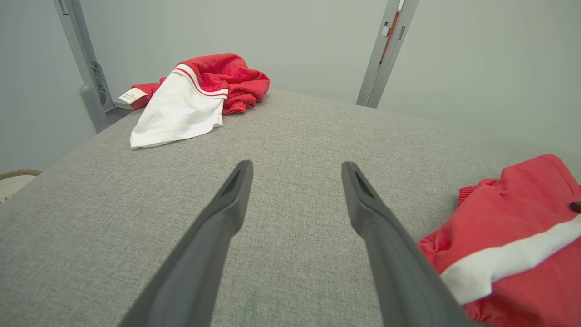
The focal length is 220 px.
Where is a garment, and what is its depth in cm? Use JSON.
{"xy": [210, 87], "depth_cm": 32.5}
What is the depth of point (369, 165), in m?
0.274
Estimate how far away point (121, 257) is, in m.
0.164
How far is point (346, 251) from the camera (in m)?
0.187
